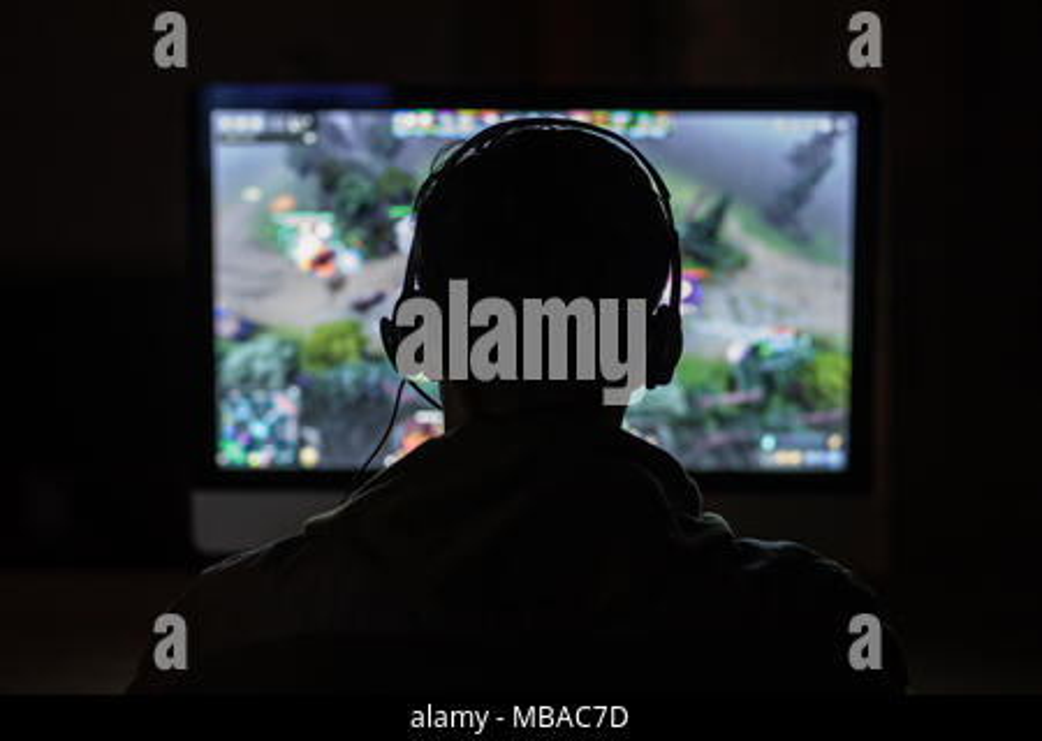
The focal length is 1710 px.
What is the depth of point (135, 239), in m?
2.000
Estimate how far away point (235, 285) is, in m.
1.627
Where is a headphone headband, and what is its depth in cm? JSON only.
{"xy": [547, 123], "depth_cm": 107.2}
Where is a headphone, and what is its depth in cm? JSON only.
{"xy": [658, 318], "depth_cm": 109.0}
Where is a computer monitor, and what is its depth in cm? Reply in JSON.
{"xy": [357, 239], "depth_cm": 161.2}
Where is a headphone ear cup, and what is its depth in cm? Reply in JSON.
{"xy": [663, 346], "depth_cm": 111.5}
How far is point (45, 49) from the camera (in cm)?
195.9
